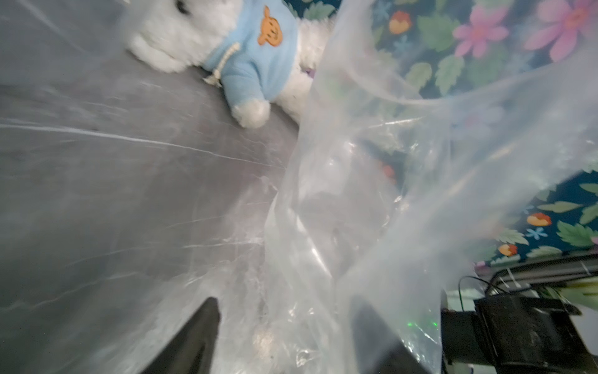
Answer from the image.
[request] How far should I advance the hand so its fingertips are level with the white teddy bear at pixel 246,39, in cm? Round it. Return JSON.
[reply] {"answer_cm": 22}
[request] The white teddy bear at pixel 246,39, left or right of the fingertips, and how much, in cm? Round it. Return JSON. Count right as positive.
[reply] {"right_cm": -5}
